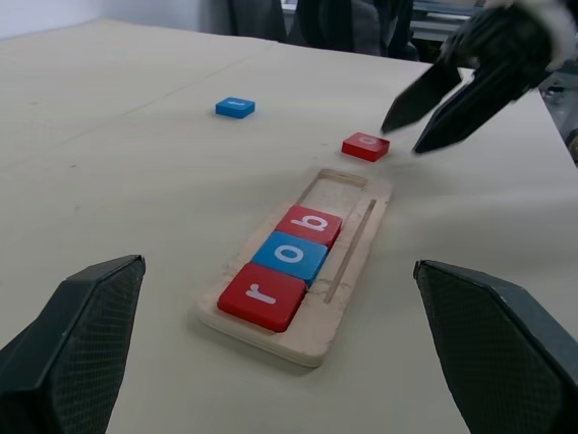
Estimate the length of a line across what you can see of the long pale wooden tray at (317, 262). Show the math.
Real size: about 6.2 cm
Edges: (252, 235), (356, 279)
Size in the image = sqrt((356 - 252)^2 + (279 - 235)^2) = 113 px
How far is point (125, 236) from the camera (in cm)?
23.7
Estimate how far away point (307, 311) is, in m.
0.181
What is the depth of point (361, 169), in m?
0.322
